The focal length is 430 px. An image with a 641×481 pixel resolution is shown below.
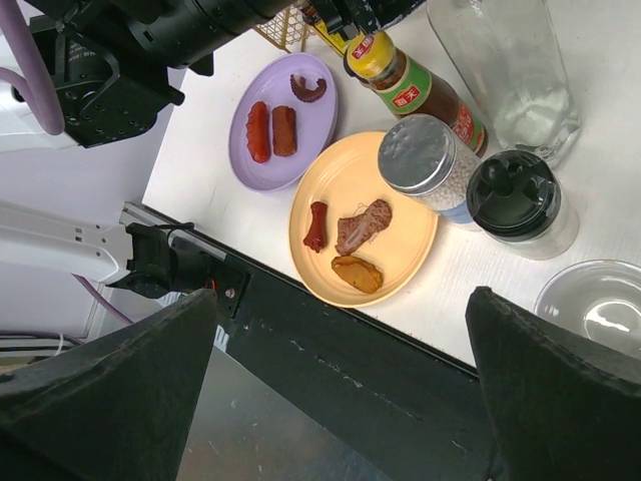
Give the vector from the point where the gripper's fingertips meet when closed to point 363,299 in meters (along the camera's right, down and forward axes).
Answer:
(0.039, 0.044, 0.316)

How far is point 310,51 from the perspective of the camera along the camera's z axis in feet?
2.00

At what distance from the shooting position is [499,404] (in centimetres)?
11.5

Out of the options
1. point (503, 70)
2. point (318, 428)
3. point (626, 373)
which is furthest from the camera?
point (318, 428)

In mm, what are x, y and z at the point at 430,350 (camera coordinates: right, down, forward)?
(111, 111, 429)

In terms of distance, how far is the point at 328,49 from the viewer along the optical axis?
588 mm

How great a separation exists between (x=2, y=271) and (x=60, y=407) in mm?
853

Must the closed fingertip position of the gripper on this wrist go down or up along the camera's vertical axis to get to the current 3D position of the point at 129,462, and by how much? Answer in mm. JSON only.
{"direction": "down", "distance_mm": 27}

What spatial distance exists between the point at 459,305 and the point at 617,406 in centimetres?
36.3

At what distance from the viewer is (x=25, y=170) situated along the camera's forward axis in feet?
2.43

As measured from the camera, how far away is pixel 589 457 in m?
0.07

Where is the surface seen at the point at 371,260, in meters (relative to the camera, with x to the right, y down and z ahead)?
(0.057, 0.022, 0.482)

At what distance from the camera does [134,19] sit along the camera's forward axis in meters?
0.25

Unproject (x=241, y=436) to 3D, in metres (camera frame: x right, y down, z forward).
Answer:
(-0.103, 0.258, 0.571)

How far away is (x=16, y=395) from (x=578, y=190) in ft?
1.34

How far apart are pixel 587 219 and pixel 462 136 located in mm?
129

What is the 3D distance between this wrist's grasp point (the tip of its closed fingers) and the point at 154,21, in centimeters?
20.3

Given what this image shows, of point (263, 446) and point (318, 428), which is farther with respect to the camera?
point (263, 446)

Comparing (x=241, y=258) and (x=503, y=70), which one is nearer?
(x=503, y=70)

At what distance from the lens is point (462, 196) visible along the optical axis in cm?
32.8

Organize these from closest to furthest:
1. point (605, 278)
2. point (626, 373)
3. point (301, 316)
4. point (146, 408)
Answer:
point (626, 373) < point (146, 408) < point (605, 278) < point (301, 316)

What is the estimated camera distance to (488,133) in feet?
1.38

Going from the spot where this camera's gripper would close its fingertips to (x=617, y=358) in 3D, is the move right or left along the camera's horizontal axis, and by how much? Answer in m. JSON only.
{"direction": "right", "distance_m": 0.052}

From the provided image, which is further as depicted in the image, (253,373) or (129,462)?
(253,373)

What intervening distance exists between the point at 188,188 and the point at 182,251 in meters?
0.14

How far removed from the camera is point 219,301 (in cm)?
63.8

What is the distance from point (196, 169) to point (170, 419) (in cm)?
67.2
